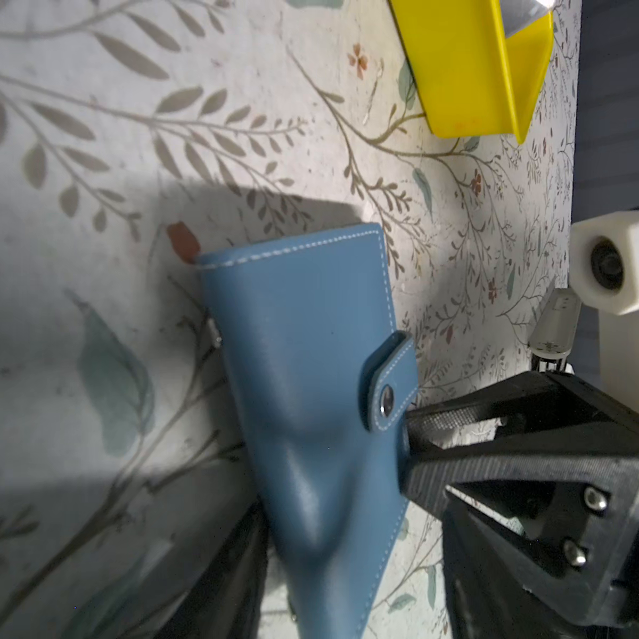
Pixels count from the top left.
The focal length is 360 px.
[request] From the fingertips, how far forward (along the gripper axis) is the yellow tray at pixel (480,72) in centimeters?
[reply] 9.9 cm.
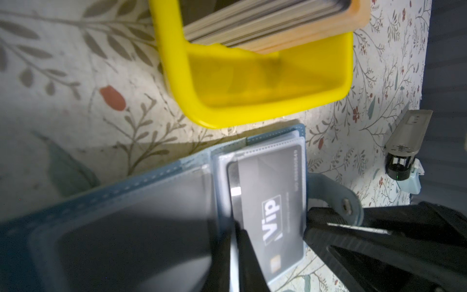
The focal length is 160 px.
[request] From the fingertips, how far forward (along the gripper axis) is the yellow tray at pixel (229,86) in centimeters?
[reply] 3.2 cm.
